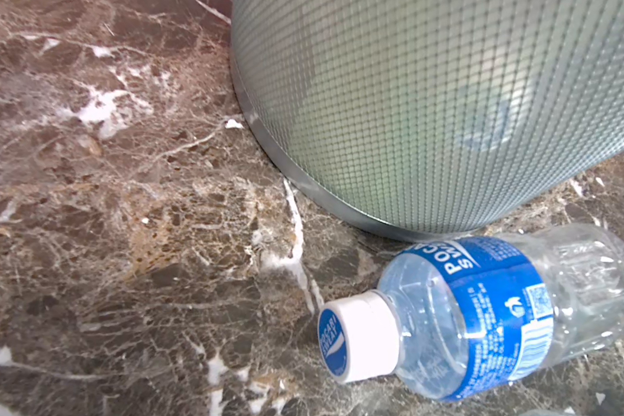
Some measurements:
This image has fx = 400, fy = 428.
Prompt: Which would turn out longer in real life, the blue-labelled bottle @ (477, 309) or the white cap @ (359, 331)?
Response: blue-labelled bottle

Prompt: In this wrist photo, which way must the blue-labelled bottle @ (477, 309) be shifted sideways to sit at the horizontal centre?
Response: left

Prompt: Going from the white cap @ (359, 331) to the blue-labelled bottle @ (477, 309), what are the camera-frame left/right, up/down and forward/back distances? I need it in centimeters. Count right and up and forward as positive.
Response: [+4.5, +0.7, +0.3]

